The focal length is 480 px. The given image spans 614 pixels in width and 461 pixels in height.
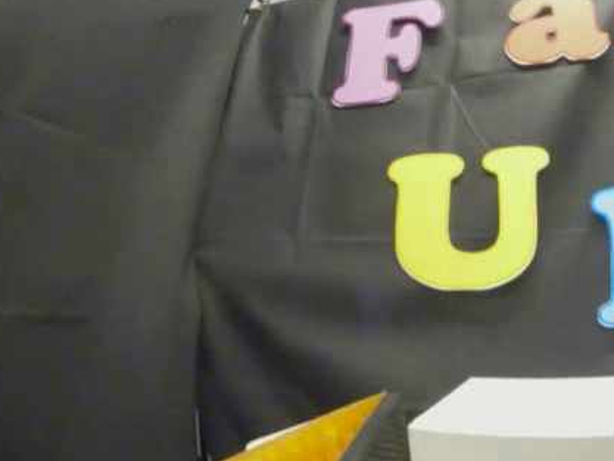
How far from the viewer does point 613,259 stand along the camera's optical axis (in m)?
0.766

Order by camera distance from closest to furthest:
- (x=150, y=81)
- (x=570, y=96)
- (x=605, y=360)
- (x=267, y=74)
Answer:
1. (x=605, y=360)
2. (x=570, y=96)
3. (x=150, y=81)
4. (x=267, y=74)

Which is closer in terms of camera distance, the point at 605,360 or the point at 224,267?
the point at 605,360

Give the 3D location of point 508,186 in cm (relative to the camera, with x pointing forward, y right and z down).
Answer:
(90.4, 41.5, -10.2)

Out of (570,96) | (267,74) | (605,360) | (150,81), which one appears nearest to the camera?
(605,360)

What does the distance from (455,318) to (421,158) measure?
1.345ft

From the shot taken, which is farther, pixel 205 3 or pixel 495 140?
pixel 205 3

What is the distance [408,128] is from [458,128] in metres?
0.123

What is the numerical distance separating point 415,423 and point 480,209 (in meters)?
0.547

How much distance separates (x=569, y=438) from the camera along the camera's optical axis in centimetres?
44.3

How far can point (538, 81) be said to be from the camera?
936mm

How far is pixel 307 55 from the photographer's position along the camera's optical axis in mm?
1273

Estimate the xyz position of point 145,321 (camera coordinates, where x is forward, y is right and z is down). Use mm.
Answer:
(1041, -394, 238)

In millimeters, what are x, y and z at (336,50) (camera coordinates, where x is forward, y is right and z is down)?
(1239, 54, -561)

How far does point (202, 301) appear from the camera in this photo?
117.4 cm

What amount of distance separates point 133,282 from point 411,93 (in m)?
0.840

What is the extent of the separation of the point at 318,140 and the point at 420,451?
86.5 cm

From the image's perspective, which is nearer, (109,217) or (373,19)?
(109,217)

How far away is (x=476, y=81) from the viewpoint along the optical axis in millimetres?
1017

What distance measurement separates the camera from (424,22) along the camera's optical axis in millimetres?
1131

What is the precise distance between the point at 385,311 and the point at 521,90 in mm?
647

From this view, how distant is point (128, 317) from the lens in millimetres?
1006

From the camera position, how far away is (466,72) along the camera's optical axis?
1038mm
